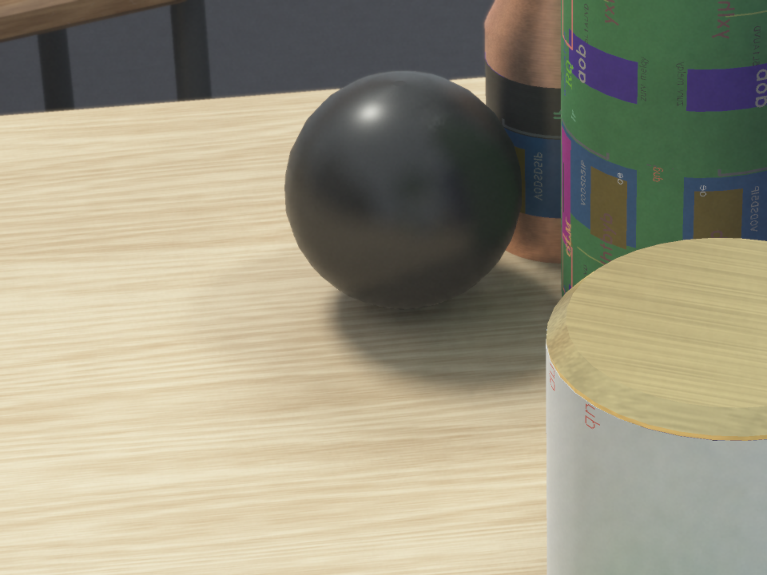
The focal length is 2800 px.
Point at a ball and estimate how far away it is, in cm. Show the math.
Position in the image: (403, 189)
Edge pixels: (403, 70), (403, 308)
Size in the image = 308 - 70 = 238 px
True size ≈ 6.5 cm
Distance from the camera = focal length × true size / size in the image = 2800 × 6.5 / 238 = 76.5 cm
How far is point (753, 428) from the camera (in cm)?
54.1
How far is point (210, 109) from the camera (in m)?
0.899
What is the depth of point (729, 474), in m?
0.545
